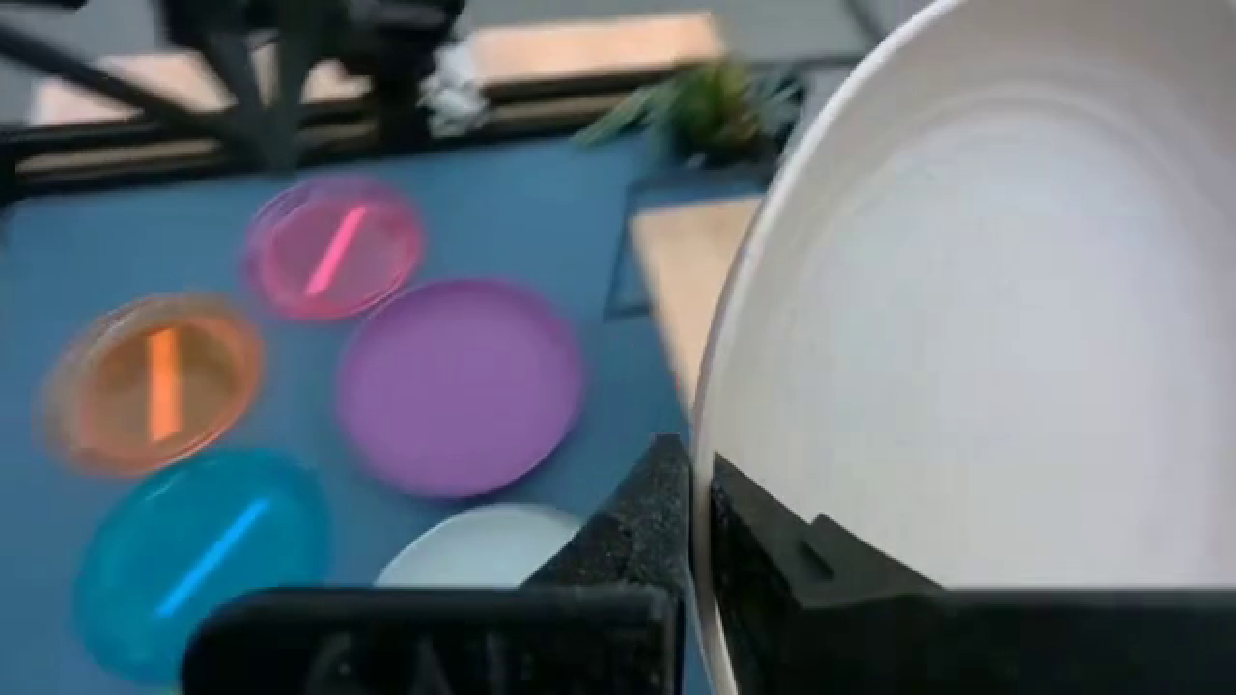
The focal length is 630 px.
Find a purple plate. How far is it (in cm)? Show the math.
Location: (460, 373)
Endpoints: (338, 388), (582, 388)
Apparent span = 582 − 338 = 244 px
Actual span ≈ 19.6 cm
Distance from the camera = focal length × actual span / apparent span = 630 × 19.6 / 244 = 50.6 cm
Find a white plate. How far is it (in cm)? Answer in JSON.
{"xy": [968, 385], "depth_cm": 13.9}
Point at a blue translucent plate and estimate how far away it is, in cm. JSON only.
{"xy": [217, 533], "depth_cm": 45.7}
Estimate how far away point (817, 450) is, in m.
0.128
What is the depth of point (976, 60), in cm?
12.0
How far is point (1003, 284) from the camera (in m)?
0.138
